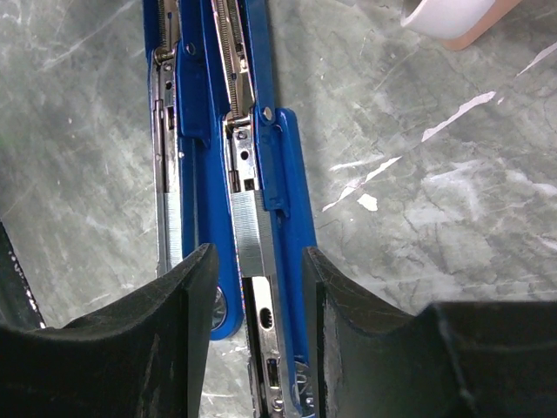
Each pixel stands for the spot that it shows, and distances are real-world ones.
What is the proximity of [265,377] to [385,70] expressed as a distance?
5.57 inches

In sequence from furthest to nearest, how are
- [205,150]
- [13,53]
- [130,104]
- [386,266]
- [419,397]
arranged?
[13,53] → [130,104] → [205,150] → [386,266] → [419,397]

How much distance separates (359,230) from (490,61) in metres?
0.084

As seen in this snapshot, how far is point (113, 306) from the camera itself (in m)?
0.088

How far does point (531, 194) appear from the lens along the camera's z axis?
0.460 ft

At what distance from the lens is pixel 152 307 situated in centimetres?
8.4

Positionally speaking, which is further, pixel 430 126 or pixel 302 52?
pixel 302 52

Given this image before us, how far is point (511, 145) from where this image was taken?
0.142 meters

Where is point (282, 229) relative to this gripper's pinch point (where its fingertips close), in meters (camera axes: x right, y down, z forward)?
(0.009, -0.009, 0.023)

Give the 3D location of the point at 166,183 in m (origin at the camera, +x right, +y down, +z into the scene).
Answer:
(-0.055, -0.012, 0.183)

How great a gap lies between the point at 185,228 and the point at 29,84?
194 millimetres

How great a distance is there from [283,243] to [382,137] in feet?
0.208

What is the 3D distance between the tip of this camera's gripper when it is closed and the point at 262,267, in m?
0.014

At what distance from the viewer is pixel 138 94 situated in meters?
0.224

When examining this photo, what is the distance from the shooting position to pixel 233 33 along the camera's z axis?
0.166 m

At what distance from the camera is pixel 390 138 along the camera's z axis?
0.161 m

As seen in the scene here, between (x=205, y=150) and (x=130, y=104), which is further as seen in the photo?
(x=130, y=104)

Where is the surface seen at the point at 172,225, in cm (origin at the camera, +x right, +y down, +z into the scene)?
(-5.1, 0.8, 18.0)

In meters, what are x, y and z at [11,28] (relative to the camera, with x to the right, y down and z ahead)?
(-0.199, -0.135, 0.276)

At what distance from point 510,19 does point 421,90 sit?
38 millimetres

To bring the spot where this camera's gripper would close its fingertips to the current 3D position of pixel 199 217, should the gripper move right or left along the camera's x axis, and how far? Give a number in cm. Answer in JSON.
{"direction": "left", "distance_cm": 3.2}

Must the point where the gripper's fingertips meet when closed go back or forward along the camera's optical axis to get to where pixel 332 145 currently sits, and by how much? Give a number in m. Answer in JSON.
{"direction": "forward", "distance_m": 0.024}

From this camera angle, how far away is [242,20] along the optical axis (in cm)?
16.4

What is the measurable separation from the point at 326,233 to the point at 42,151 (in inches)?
8.71

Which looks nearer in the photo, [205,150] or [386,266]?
[386,266]

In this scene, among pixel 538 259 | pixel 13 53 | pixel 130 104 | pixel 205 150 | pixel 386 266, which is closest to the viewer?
pixel 538 259

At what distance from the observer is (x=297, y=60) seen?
177mm
